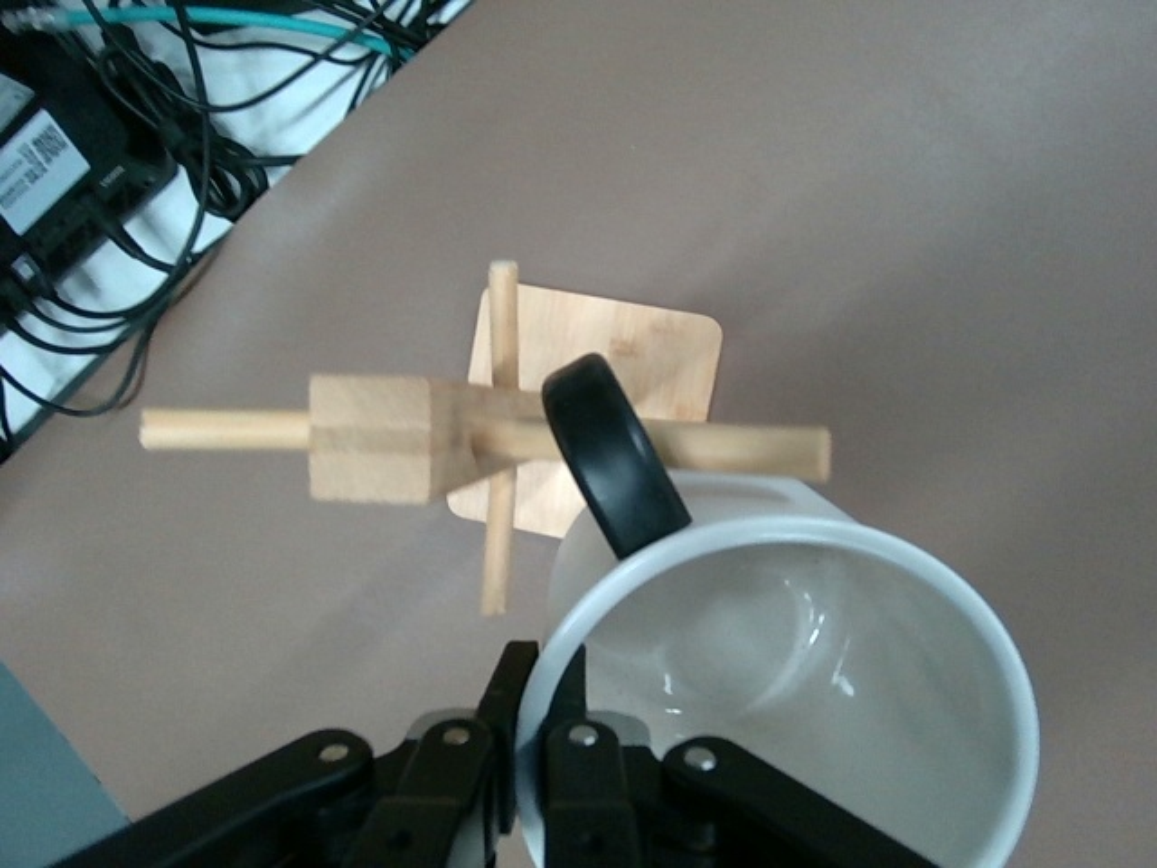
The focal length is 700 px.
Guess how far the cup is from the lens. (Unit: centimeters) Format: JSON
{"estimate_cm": 21.0}
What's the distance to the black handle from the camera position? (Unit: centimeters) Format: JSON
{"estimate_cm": 12.8}
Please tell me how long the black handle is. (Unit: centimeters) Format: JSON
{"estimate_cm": 3.7}
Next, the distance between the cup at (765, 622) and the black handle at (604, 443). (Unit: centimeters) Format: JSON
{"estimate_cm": 11.1}
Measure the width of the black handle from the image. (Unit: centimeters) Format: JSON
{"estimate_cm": 1.5}
